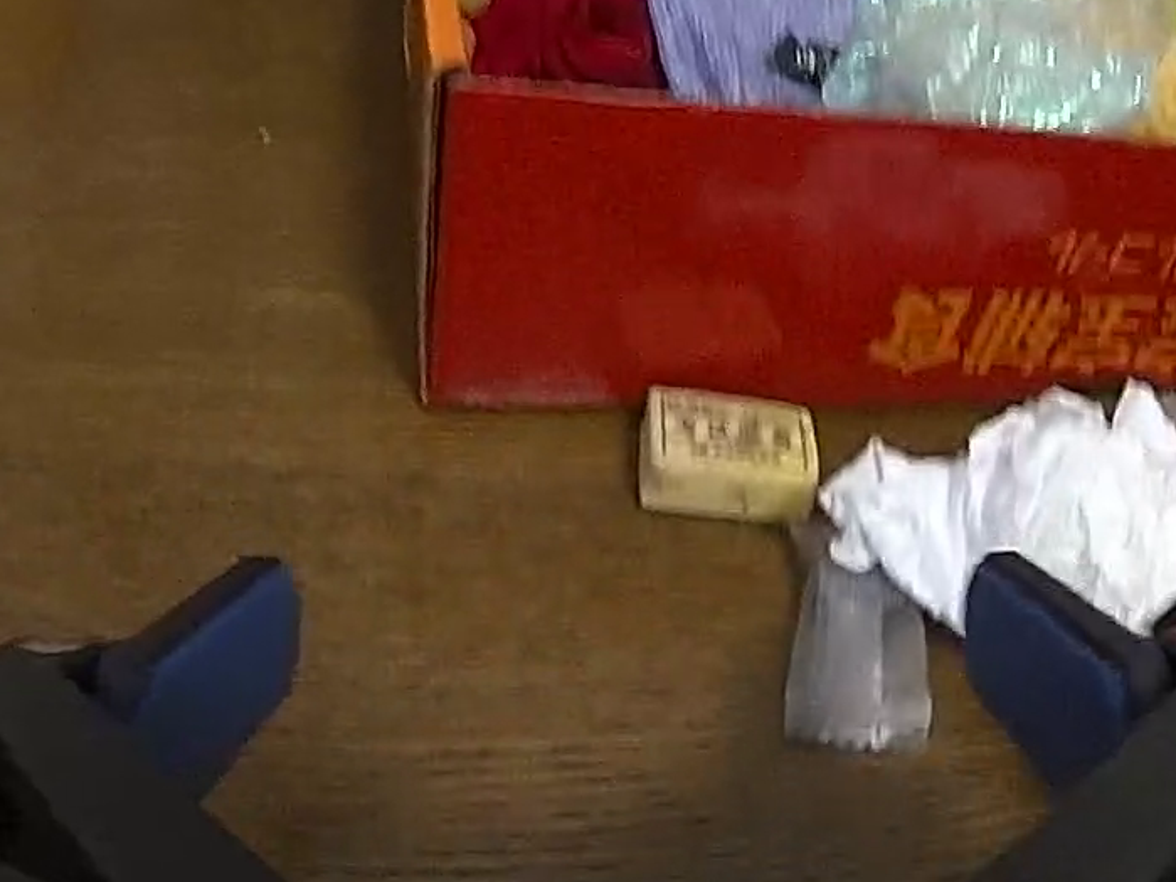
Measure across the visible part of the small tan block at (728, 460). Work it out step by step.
True size ≈ 2.4 cm
Opposite edges: (721, 521), (737, 396)
Apparent size = √((737 - 721)² + (521 - 396)²) = 126 px
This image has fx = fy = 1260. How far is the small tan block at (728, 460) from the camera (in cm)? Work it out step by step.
Depth = focal length × true size / apparent size = 1260 × 2.4 / 126 = 24.0 cm
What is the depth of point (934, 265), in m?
0.235
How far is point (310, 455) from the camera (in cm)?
22.7
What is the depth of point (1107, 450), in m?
0.207
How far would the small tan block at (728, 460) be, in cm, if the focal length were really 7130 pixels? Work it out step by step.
Depth = focal length × true size / apparent size = 7130 × 2.4 / 126 = 135.8 cm
